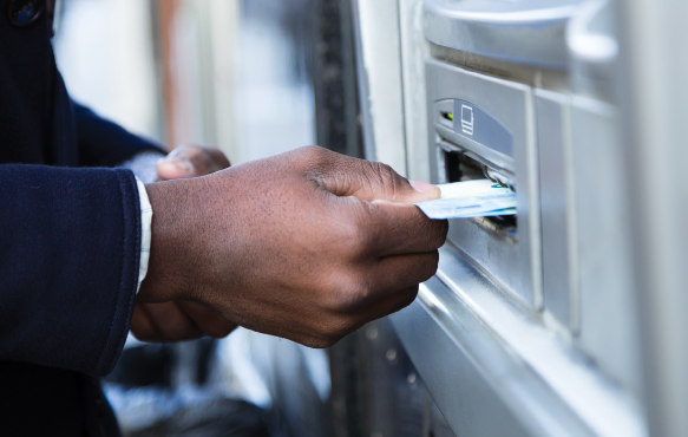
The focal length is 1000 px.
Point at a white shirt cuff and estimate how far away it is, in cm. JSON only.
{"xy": [144, 232], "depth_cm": 45.9}
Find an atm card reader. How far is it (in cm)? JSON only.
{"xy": [498, 157], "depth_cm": 46.8}
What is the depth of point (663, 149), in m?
0.31
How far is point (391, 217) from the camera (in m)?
0.47
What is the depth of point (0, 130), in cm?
60.1
